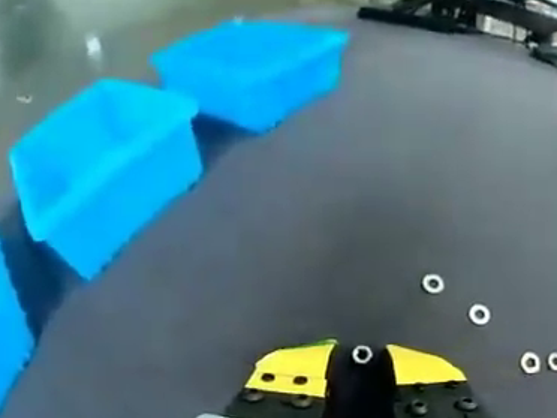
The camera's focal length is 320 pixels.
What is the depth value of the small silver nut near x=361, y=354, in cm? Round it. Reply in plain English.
From the lens, the small silver nut near x=361, y=354 is about 12 centimeters away.
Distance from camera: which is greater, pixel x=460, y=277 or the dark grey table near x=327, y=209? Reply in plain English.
Of pixel x=460, y=277 and the dark grey table near x=327, y=209, the camera is farther from the dark grey table near x=327, y=209.
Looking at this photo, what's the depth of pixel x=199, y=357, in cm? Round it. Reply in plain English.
Measured from the camera, pixel x=199, y=357 is 13 centimeters away.
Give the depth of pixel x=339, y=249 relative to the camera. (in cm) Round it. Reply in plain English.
In camera coordinates, pixel x=339, y=249 has a depth of 16 centimeters.
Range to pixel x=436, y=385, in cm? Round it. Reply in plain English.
The range from the camera to pixel x=436, y=385 is 7 centimeters.
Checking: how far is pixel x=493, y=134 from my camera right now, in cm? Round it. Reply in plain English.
The camera's distance to pixel x=493, y=134 comes out to 21 centimeters.
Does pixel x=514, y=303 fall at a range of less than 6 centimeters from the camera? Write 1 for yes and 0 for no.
0
